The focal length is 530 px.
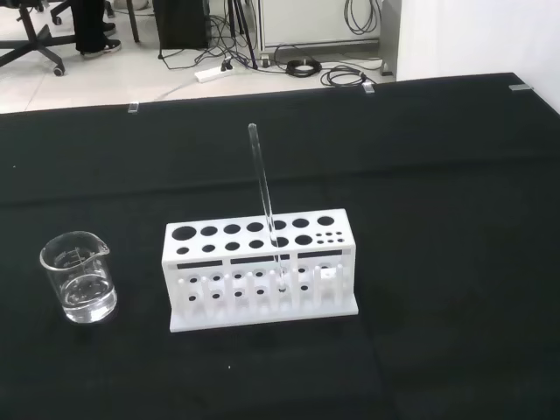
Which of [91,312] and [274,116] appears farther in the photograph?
[274,116]

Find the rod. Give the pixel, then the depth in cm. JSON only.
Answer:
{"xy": [263, 187], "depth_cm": 58.6}

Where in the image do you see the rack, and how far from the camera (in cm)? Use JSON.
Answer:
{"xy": [176, 293], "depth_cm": 64.4}

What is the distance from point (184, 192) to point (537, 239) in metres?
0.54

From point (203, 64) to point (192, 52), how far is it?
0.616 feet

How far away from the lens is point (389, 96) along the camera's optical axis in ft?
3.68

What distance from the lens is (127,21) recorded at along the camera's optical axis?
148.53 inches

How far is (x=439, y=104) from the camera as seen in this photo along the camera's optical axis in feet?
3.56

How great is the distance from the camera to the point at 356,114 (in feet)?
3.50

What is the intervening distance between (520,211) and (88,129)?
795mm

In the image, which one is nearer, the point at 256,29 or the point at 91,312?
the point at 91,312

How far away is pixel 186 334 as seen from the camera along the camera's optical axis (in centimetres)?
64.3

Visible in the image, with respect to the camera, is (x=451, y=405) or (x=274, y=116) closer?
(x=451, y=405)

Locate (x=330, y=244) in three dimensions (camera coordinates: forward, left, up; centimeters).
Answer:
(63.0, -5.6, -4.1)

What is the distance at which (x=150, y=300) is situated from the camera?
0.69 meters

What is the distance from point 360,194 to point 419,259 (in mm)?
166

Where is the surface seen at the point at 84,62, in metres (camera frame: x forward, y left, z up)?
(3.204, 1.176, 0.879)

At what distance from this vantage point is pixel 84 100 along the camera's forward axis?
2.80 m

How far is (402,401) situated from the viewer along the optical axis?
1.845 feet
